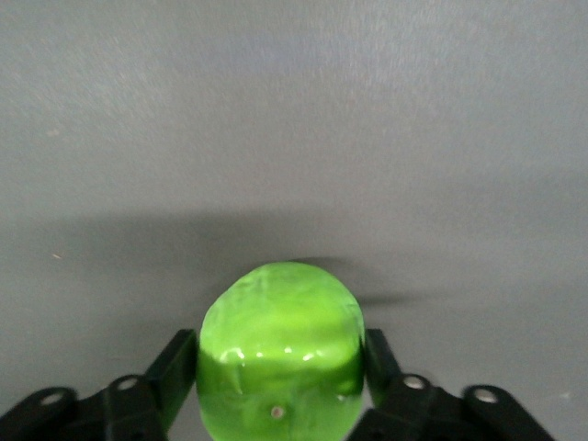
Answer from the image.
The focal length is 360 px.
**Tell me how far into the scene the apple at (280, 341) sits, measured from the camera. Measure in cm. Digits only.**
12.5

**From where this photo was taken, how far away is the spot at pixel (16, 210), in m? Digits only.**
0.172

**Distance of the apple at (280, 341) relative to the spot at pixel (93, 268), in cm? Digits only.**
11.2

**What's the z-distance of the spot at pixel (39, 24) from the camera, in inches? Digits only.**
6.1

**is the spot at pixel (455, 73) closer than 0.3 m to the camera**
yes

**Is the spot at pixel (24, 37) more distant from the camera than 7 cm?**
yes

